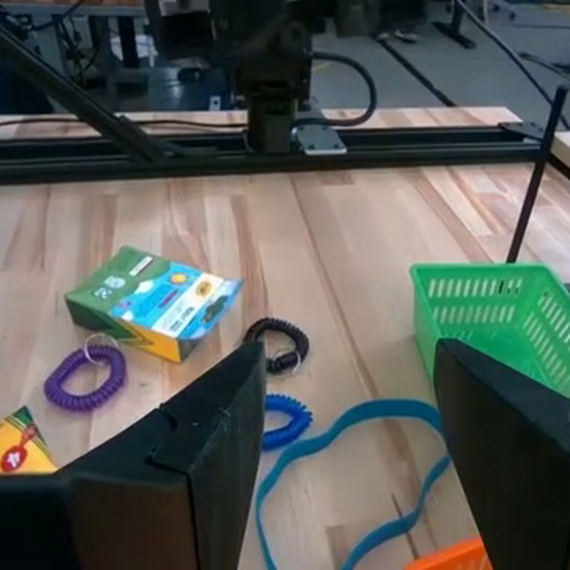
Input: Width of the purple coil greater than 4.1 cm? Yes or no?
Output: yes
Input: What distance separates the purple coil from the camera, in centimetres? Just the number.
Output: 33.1
